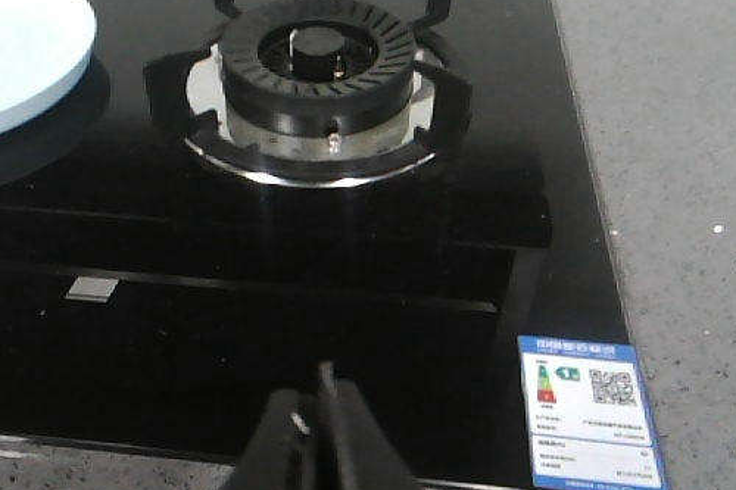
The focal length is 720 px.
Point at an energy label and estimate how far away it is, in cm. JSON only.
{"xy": [589, 417], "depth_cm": 27.0}
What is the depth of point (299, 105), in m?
0.367
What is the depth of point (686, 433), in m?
0.273
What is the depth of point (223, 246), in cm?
33.5
